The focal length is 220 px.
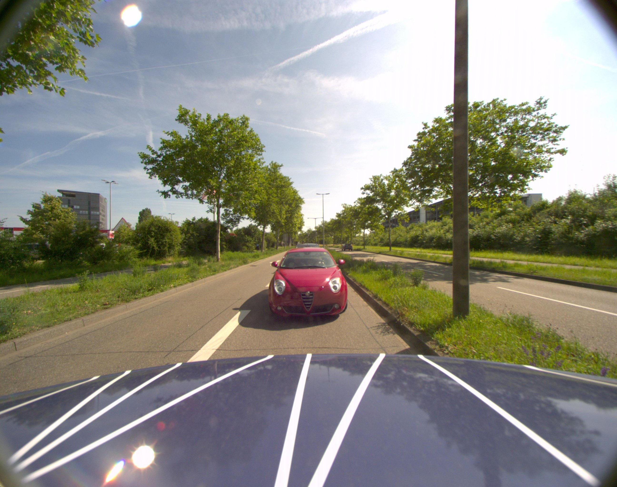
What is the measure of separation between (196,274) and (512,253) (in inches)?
1155

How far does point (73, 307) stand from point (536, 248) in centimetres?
3261

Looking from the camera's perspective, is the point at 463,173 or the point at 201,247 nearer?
the point at 463,173

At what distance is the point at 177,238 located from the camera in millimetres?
19564

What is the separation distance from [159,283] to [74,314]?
206 centimetres

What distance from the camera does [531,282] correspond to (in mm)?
9029

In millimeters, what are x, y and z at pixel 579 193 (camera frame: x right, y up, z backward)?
(30119, 5826, -24144)

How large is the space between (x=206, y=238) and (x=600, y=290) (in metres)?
32.0

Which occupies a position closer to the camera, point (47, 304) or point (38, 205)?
point (47, 304)

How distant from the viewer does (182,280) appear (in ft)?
30.8

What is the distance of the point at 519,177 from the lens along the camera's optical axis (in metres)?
12.1

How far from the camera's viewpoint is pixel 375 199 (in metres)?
31.2

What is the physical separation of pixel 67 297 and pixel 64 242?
32.2 feet

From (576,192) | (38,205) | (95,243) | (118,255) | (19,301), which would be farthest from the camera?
(576,192)

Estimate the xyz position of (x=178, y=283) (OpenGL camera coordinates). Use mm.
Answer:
(-5081, -1463, -8401)

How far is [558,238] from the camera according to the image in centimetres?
1888

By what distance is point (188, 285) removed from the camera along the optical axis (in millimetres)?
8392

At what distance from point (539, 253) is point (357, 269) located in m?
22.0

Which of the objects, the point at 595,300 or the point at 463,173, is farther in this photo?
the point at 595,300

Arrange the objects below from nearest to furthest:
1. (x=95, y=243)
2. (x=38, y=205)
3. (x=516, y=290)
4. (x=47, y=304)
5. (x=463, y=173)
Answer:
1. (x=463, y=173)
2. (x=47, y=304)
3. (x=516, y=290)
4. (x=95, y=243)
5. (x=38, y=205)

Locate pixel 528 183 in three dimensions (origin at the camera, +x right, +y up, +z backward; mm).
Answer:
(14948, 4281, -14838)

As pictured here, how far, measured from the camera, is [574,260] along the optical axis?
14.9 meters

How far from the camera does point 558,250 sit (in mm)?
19321
